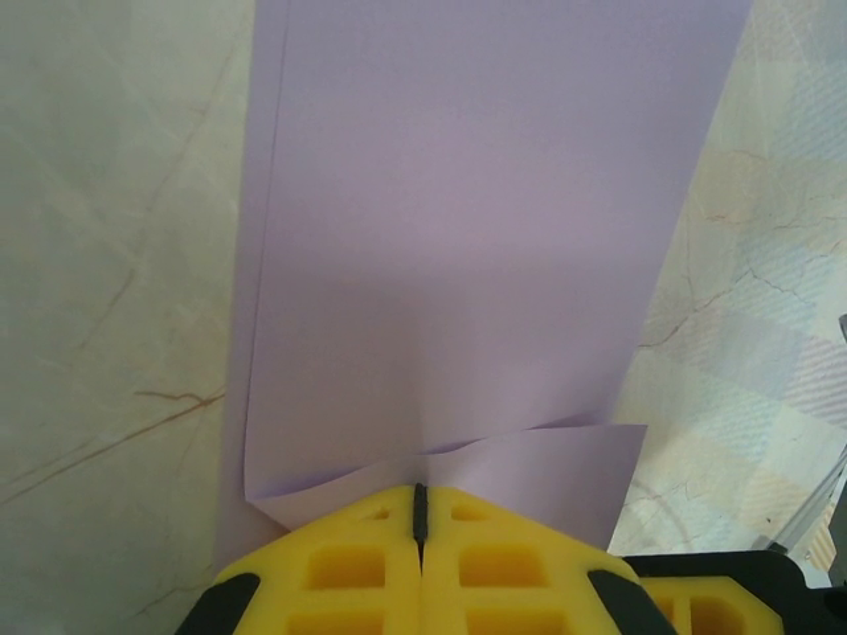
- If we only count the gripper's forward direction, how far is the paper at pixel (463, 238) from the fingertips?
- That'd be 9 mm.
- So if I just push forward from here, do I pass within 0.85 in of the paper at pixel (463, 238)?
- No.
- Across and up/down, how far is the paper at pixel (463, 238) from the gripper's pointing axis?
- It's 7 mm right and 48 mm up in the gripper's frame.
